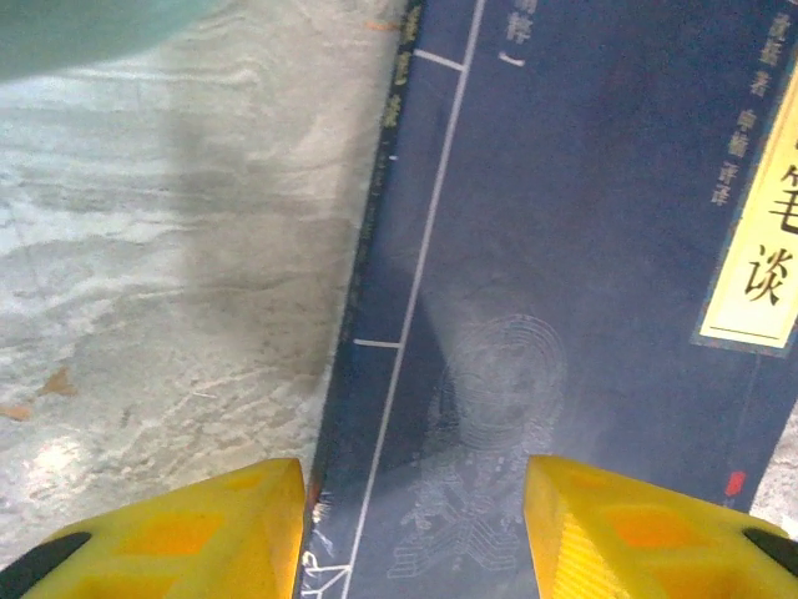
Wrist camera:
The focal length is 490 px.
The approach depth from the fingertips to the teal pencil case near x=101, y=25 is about 10 millimeters.
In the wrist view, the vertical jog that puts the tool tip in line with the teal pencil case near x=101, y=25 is 77 millimeters up.
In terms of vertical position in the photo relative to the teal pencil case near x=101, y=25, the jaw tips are further down.
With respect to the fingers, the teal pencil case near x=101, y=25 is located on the left.
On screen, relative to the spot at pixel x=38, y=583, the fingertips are higher.
